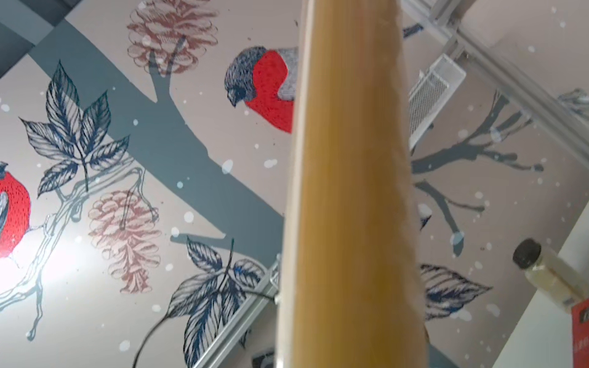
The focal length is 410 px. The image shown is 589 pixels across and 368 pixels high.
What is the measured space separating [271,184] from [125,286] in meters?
0.283

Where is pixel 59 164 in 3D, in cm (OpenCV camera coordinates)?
(-39.4, -3.7, 77.2)

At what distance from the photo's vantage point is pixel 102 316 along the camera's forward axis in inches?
29.67

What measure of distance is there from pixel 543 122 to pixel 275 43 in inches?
21.40

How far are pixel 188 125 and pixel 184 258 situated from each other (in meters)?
0.217

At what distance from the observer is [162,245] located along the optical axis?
29.98 inches

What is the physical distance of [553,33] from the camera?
0.608 metres

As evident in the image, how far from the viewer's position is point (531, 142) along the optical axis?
75.7 cm

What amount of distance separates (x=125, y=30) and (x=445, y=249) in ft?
2.288

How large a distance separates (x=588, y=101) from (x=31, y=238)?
978 mm

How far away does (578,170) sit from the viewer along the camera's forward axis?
75.0cm

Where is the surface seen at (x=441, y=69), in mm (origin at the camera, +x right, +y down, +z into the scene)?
(259, -189, 683)

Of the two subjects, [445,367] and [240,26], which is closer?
[445,367]

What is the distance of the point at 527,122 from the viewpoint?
759 mm

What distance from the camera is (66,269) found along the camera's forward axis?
2.493 feet

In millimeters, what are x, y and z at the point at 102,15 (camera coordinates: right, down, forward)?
(-346, -294, 787)

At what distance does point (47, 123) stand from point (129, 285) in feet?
0.982

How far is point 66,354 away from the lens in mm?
750

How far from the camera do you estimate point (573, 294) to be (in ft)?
1.791
